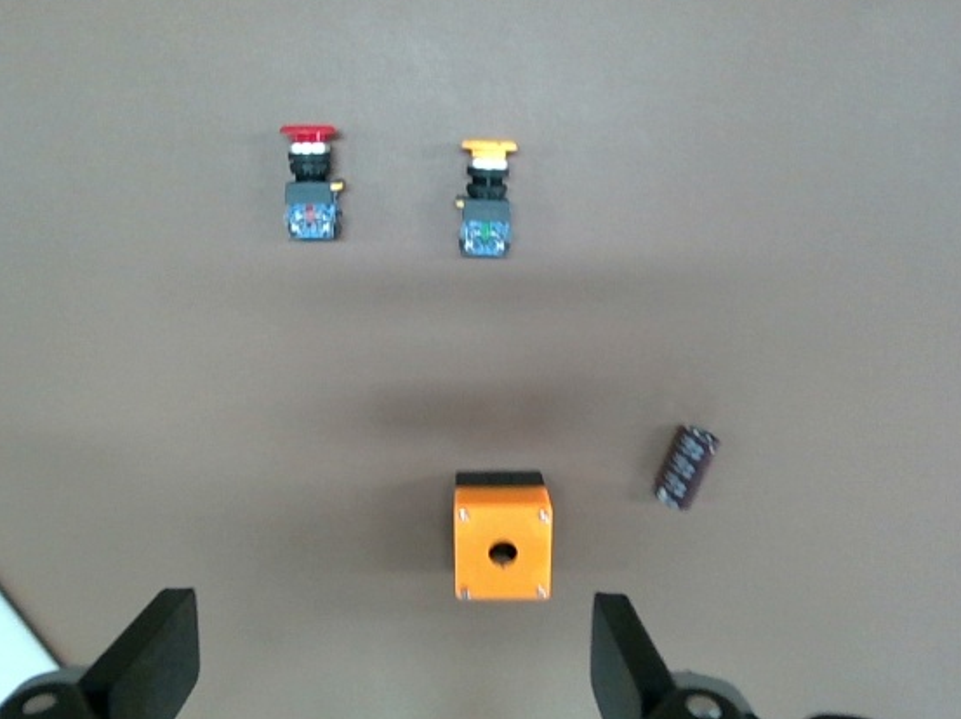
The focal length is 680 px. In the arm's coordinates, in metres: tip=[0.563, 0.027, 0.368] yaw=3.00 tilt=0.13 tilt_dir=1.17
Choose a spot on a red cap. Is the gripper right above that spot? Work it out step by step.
Red cap: pixel (299, 132)
Going straight down, the gripper lands at: (443, 328)
Offset right in the image ≈ -0.095 m
Offset up in the image ≈ 0.142 m
Image right, in the arm's axes = (cos(yaw), sin(yaw)) = (cos(3.00), sin(3.00)) = (-0.990, 0.141)
Image up, in the arm's axes = (-sin(yaw), cos(yaw)) = (-0.141, -0.990)
Move = offset right × image right + offset up × image up = -0.095 × (-0.990, 0.141) + 0.142 × (-0.141, -0.990) = (0.074, -0.154) m
New position = tip + move = (0.563, 0.027) + (0.074, -0.154) = (0.637, -0.127) m
Length of the move = √(0.074² + (-0.154)²) = 0.171 m
Lined up (within 0.02 m)? 0.171 ≥ 0.02, so no
